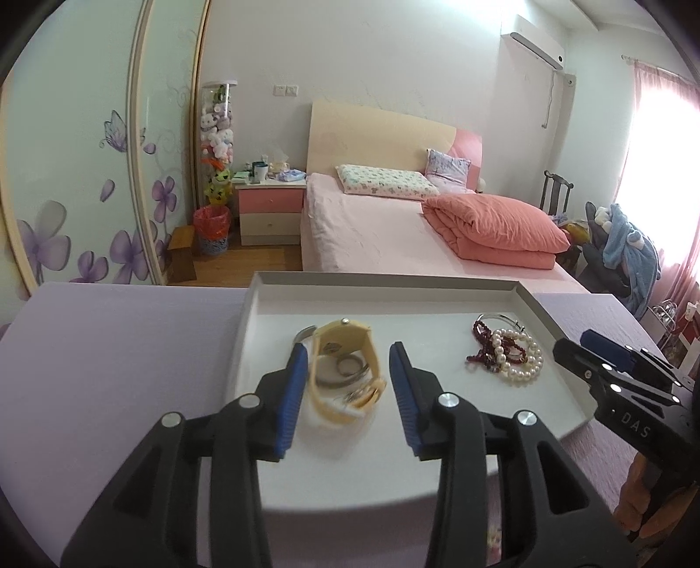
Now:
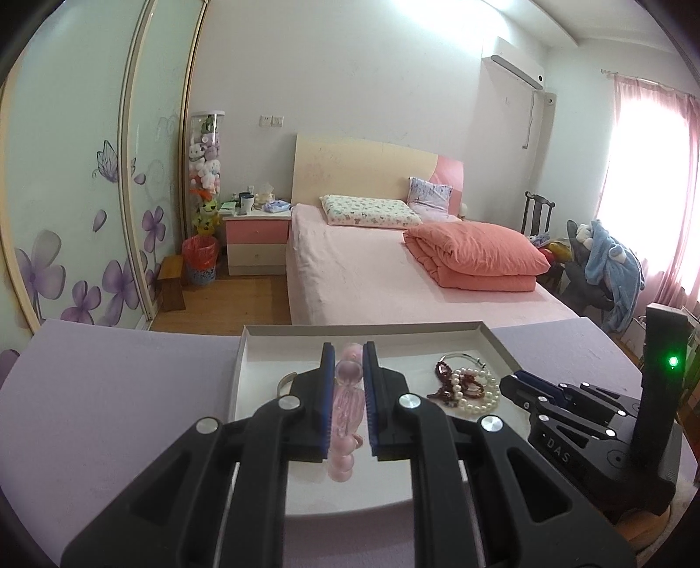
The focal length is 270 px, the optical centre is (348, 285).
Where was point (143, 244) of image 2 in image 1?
[153, 214]
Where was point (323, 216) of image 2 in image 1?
[339, 185]
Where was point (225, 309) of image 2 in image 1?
[237, 278]
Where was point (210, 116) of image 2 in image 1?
[222, 86]
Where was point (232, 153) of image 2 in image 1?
[246, 122]
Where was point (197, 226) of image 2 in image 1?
[210, 197]
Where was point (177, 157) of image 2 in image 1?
[189, 127]
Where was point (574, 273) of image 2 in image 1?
[592, 256]
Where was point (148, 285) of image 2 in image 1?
[157, 255]
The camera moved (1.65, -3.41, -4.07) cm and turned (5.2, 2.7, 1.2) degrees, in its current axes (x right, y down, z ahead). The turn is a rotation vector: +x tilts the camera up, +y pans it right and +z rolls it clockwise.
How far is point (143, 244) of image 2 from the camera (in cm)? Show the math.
Match in image 1: (153, 214)
Lens distortion: too large to triangulate
Depth ~ 115.0 cm
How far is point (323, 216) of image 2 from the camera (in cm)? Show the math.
Match in image 1: (339, 185)
Lens distortion: small
Corrected for the turn = (339, 185) rotated by (-5.2, -2.7, -1.2) degrees = (325, 212)
Shift in y = 212 - 216 = -4 px, too small to triangulate
Depth ~ 178.9 cm
